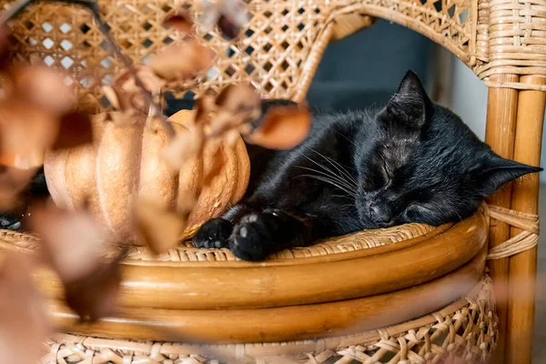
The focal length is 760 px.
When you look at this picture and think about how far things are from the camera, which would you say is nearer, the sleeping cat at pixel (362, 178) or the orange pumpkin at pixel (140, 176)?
the orange pumpkin
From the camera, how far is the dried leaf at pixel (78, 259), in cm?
33.5 cm
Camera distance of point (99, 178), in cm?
55.0 cm
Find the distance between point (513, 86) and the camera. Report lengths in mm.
663 mm
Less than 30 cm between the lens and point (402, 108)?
no
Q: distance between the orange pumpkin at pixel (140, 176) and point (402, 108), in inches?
11.0 in
